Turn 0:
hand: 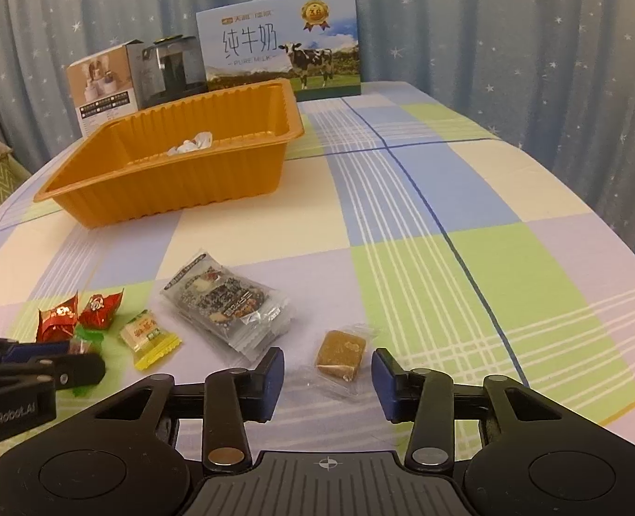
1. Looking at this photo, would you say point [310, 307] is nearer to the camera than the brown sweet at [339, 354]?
No
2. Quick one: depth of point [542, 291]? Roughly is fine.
19 centimetres
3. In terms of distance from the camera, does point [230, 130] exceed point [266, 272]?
Yes
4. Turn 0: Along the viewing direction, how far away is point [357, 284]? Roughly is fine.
22 centimetres
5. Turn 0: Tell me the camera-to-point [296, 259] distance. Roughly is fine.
24 centimetres
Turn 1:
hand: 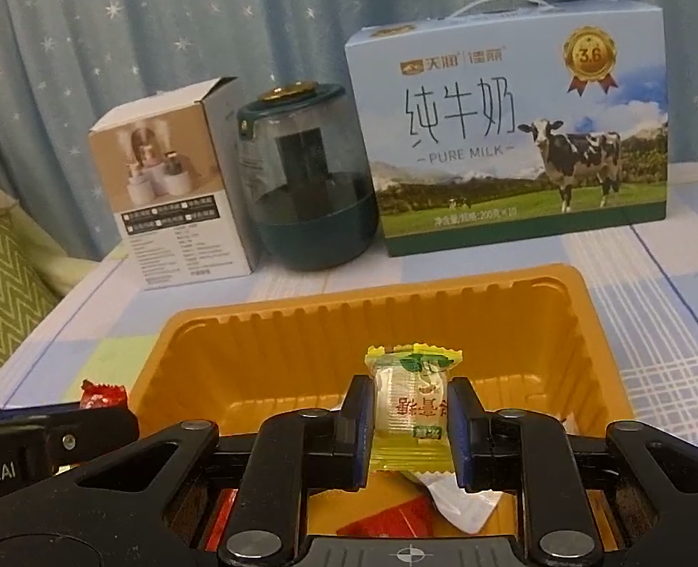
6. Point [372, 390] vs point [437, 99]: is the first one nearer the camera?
Yes
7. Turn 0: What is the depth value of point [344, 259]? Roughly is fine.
24 centimetres
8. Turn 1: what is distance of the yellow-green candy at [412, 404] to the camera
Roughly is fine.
14 centimetres
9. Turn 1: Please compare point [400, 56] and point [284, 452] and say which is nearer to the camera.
Point [284, 452]
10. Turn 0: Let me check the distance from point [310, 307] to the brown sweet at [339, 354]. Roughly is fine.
5 centimetres
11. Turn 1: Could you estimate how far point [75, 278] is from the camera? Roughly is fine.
113 centimetres
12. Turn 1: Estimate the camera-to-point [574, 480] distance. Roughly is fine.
7 centimetres
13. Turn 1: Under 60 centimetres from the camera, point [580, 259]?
Yes
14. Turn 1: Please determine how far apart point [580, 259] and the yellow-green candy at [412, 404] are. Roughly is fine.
35 centimetres
